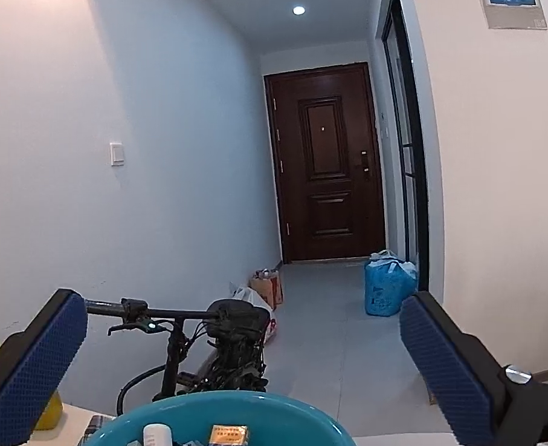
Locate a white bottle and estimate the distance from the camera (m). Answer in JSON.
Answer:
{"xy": [158, 442], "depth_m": 0.422}

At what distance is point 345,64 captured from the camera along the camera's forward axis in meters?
3.836

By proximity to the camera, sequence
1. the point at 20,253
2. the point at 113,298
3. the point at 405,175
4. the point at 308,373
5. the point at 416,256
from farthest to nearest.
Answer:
the point at 405,175 > the point at 416,256 > the point at 308,373 > the point at 113,298 > the point at 20,253

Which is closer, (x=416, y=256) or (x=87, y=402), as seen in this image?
(x=87, y=402)

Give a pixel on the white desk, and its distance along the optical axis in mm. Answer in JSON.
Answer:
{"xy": [394, 442], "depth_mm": 488}

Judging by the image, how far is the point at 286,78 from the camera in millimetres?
4003

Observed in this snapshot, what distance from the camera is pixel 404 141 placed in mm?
2757

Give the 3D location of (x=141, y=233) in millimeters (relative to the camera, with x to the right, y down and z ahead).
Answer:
(-570, 54, 1543)

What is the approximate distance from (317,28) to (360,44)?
69.9 centimetres

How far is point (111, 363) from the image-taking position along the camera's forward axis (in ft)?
4.099

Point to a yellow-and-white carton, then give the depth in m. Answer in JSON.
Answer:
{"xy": [228, 437], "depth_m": 0.469}

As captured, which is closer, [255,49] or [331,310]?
[331,310]

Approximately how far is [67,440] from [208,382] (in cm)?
70.5

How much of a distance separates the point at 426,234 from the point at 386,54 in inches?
62.66

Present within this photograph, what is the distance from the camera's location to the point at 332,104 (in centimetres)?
395.3

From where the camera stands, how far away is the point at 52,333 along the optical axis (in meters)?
0.084

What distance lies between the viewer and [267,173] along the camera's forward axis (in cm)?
390.6

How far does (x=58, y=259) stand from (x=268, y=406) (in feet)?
2.847

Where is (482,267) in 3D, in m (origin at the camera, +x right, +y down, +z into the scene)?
(0.878, 0.206, 1.385)

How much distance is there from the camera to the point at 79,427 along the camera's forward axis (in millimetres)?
538
